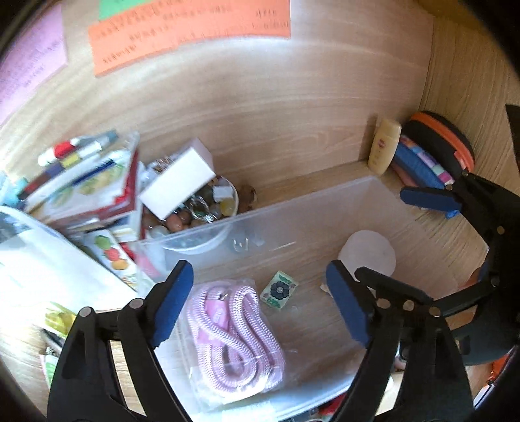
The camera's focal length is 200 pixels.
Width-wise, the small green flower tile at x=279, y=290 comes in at 1.0 in.
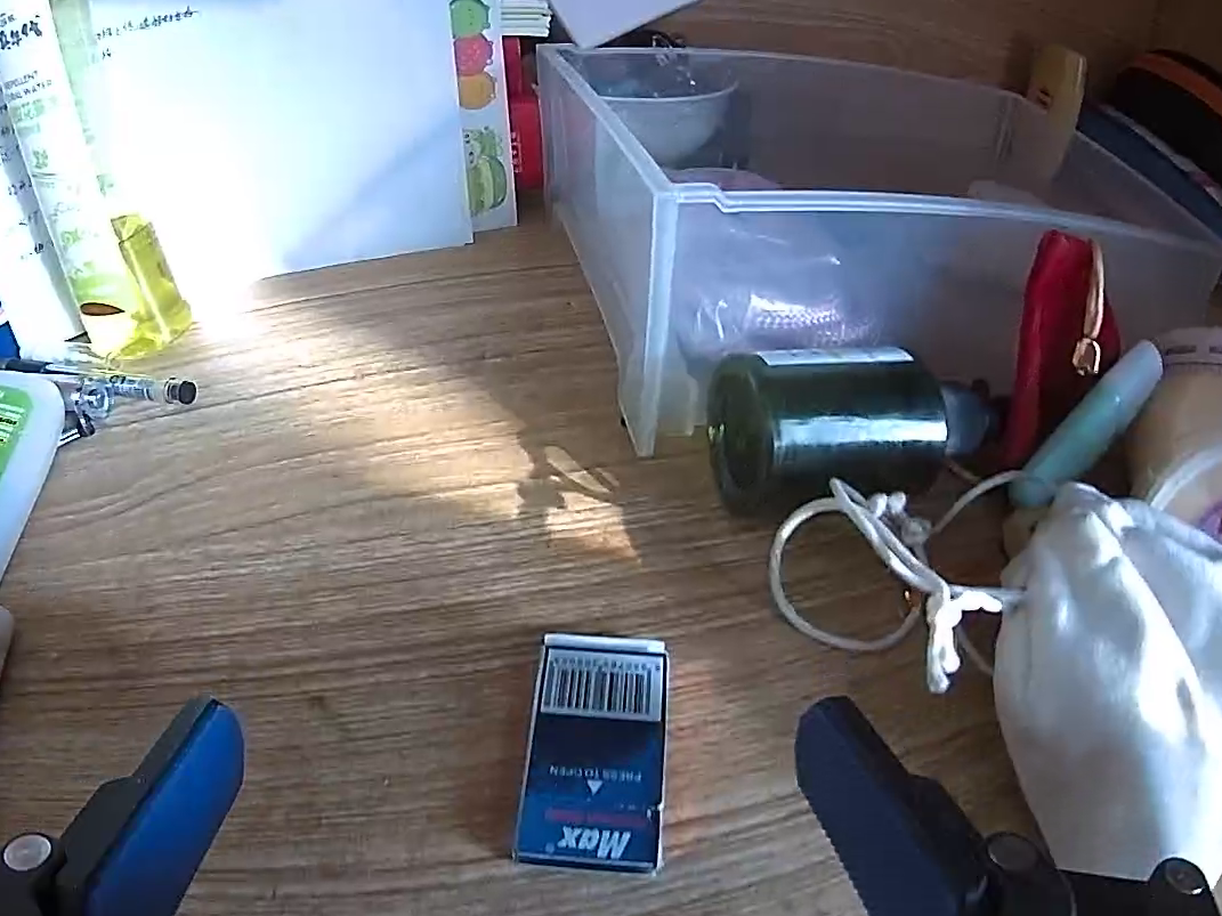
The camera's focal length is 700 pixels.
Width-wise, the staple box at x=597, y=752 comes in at 1.1 in.
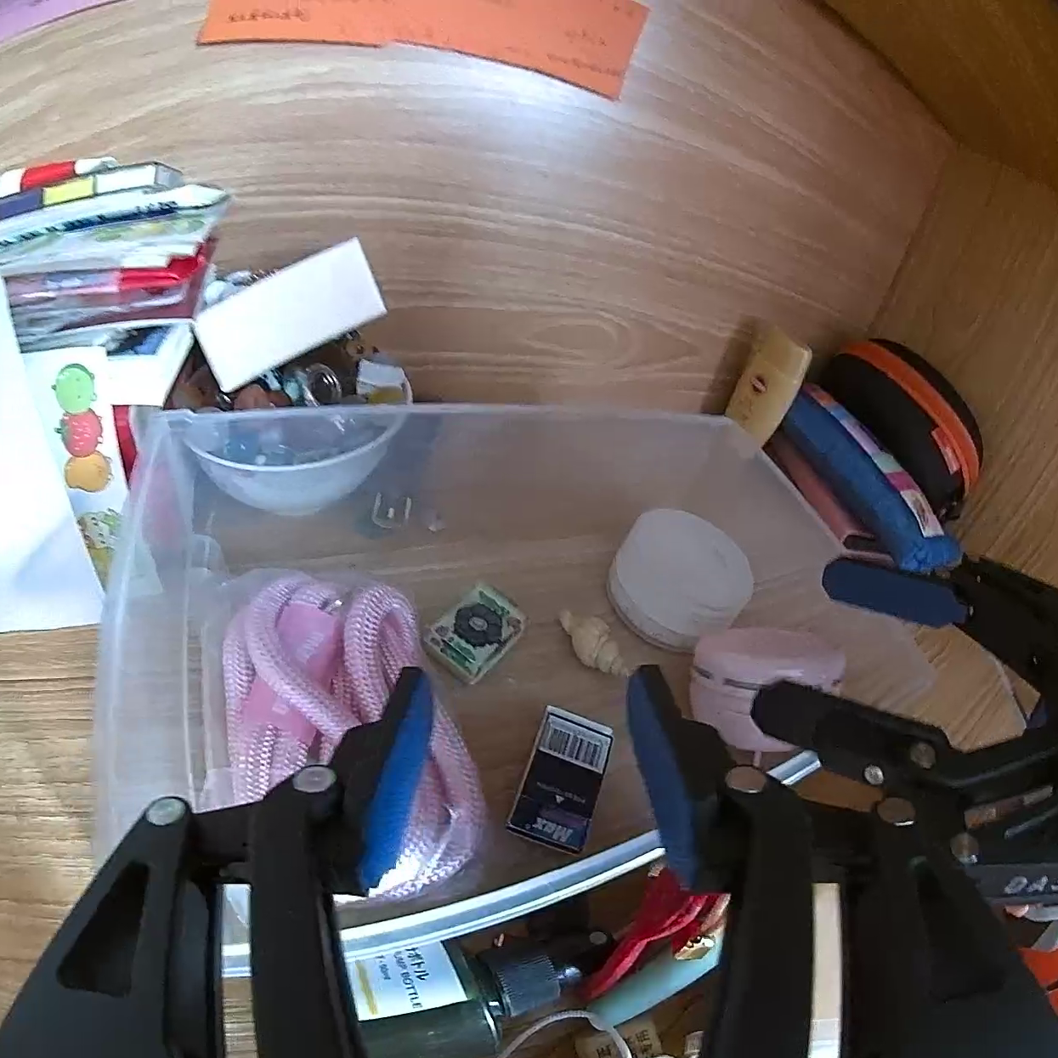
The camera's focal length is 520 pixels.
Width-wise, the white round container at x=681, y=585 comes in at 2.4 in.
